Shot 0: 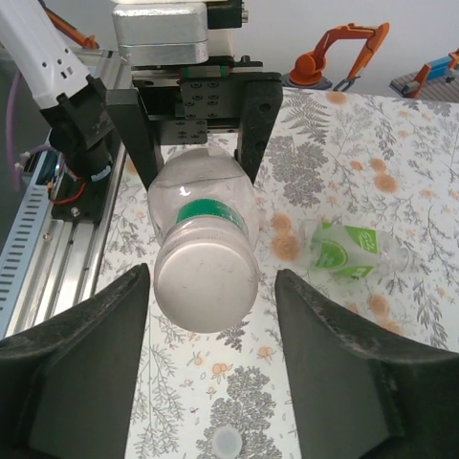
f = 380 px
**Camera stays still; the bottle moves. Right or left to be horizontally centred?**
Left

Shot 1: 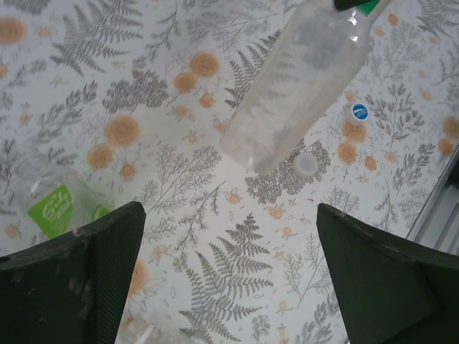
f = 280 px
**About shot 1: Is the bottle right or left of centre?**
Left

